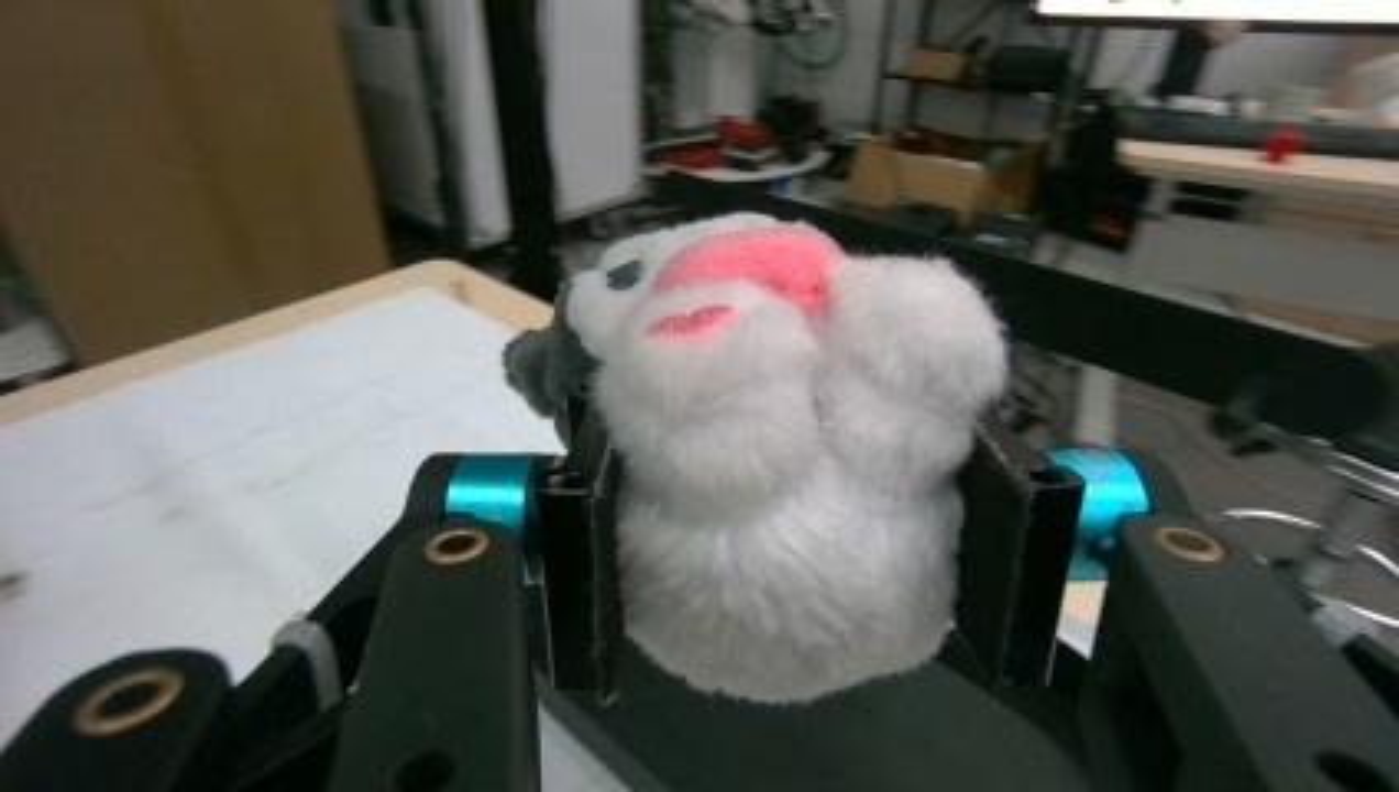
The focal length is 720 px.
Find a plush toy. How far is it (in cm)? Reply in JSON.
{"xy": [800, 361], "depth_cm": 8.4}
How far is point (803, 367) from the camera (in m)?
0.08
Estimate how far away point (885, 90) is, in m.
3.09
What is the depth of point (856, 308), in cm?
8.6
